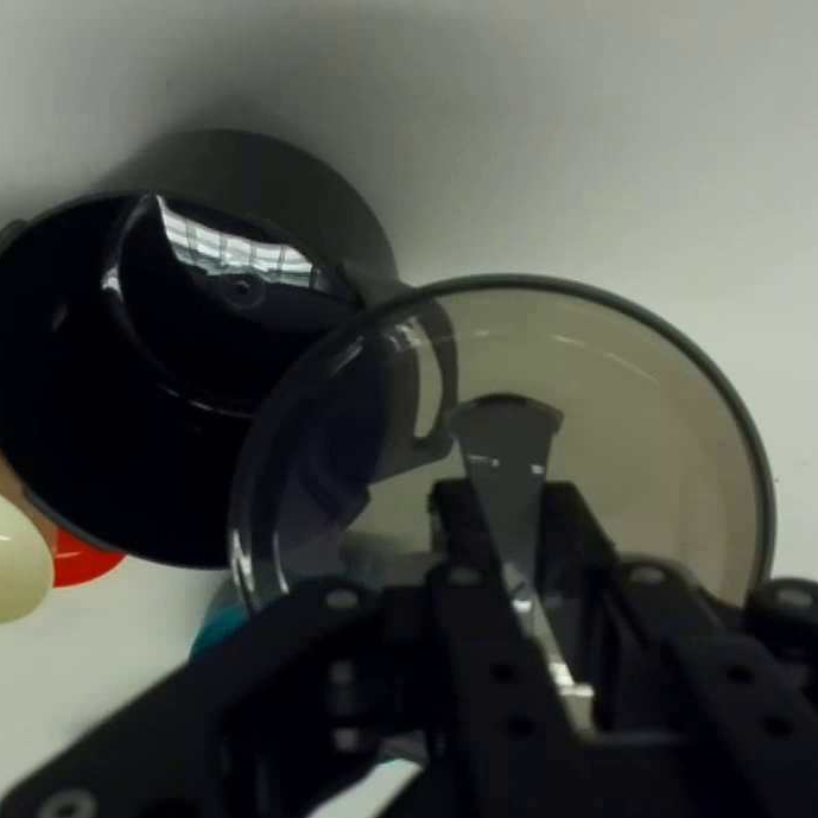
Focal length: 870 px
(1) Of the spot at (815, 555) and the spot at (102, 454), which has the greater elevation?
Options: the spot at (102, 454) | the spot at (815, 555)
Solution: the spot at (102, 454)
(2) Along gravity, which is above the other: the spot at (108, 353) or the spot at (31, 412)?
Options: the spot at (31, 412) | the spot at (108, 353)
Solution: the spot at (31, 412)
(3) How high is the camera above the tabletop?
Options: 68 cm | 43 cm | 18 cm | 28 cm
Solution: 28 cm
